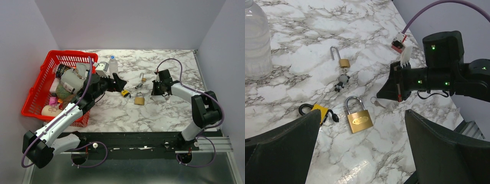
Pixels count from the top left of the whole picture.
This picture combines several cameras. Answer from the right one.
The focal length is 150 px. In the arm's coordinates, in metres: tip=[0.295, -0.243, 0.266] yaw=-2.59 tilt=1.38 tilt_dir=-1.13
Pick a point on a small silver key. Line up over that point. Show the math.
Small silver key: at (379, 104)
Going straight down, the gripper lands at: (313, 146)
Gap right in the image ≈ 0.180 m
Gap up in the image ≈ 0.139 m
Image right, in the arm's axes = (cos(yaw), sin(yaw)) = (cos(-2.59), sin(-2.59)) = (-0.852, -0.524)
Image up, in the arm's axes = (-sin(yaw), cos(yaw)) = (0.524, -0.852)
Move = gap right × image right + gap up × image up = 0.180 × (-0.852, -0.524) + 0.139 × (0.524, -0.852) = (-0.081, -0.213) m
Target = tip + move = (0.295, -0.243) + (-0.081, -0.213) = (0.214, -0.456) m
Length of the move = √((-0.081)² + (-0.213)²) = 0.228 m
Lined up to begin with (within 0.02 m)? 0.228 ≥ 0.02, so no
